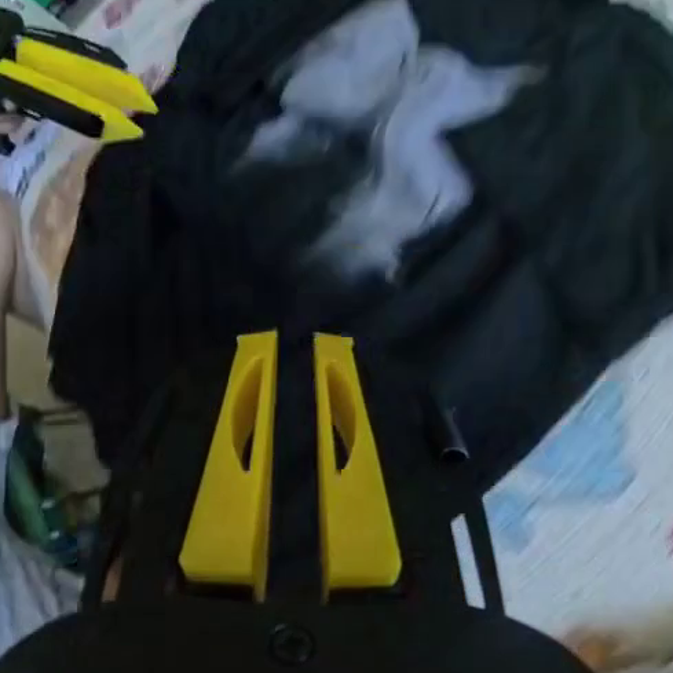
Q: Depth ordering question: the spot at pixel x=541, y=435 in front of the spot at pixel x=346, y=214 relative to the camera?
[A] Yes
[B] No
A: A
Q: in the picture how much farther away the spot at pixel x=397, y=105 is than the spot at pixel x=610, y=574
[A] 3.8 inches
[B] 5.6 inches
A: A
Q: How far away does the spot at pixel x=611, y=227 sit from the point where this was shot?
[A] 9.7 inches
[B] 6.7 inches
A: A
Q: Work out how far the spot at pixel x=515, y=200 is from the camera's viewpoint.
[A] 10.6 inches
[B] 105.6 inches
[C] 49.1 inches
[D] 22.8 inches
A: A
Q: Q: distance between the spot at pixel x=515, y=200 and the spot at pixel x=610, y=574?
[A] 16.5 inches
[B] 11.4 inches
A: B
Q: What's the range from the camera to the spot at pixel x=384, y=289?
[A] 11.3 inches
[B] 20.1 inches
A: A
